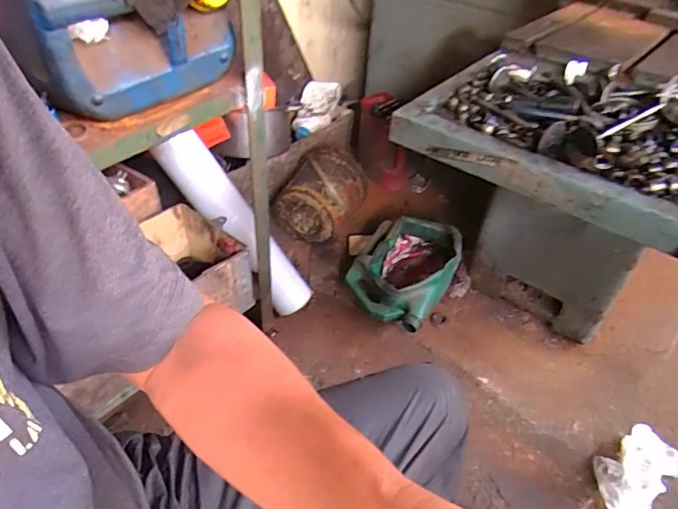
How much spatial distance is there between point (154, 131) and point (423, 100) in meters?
0.367

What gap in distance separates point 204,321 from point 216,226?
0.648 m

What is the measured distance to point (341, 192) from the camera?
50.01 inches

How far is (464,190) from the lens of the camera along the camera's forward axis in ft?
4.525

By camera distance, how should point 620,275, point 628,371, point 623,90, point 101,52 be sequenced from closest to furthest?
point 101,52, point 623,90, point 620,275, point 628,371

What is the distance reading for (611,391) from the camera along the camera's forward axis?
1.001 m

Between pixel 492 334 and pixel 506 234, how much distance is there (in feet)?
0.784

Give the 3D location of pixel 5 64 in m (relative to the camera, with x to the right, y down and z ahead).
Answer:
(-0.150, -0.084, 0.224)

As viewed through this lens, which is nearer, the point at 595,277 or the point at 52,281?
the point at 52,281

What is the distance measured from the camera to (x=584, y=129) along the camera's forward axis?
0.585 m

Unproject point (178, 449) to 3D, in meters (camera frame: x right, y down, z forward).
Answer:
(-0.144, 0.176, 0.418)

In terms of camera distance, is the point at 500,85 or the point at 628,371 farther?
the point at 628,371

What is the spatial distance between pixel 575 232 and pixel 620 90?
1.156 feet

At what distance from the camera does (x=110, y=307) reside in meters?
0.259

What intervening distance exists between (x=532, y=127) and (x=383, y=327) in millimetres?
641

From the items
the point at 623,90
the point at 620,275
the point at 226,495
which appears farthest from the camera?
the point at 620,275

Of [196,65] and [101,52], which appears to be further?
[196,65]

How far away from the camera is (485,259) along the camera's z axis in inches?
45.31

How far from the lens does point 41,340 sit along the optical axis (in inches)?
9.95

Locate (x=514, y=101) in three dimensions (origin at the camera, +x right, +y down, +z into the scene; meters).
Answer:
(0.233, -0.200, 0.649)

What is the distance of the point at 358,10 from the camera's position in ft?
5.129

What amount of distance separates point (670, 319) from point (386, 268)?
0.713 metres

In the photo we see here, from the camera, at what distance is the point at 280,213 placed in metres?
1.305
